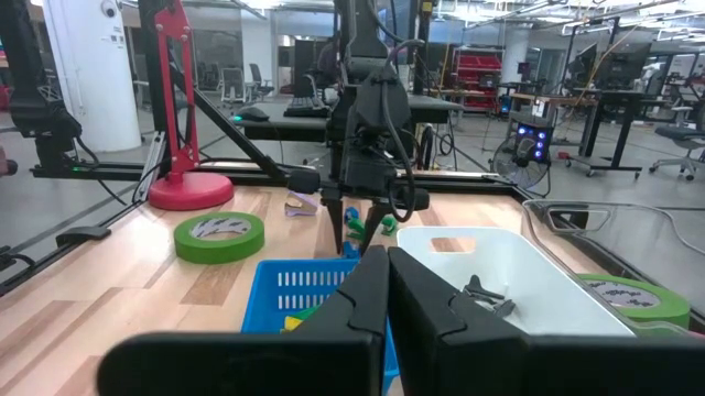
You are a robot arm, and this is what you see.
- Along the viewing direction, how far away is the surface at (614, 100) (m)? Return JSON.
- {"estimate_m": 3.63}
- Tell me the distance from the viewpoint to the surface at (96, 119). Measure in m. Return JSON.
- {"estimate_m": 3.33}
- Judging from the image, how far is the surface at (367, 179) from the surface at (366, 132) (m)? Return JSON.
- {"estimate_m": 0.06}
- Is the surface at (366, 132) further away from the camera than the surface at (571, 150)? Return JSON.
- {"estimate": false}
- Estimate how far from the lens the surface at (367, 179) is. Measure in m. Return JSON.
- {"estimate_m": 0.43}
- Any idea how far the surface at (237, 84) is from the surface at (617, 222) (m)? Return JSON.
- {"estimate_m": 4.10}
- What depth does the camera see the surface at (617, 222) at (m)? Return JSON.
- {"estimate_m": 0.46}
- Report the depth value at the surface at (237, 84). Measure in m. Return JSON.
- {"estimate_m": 3.97}
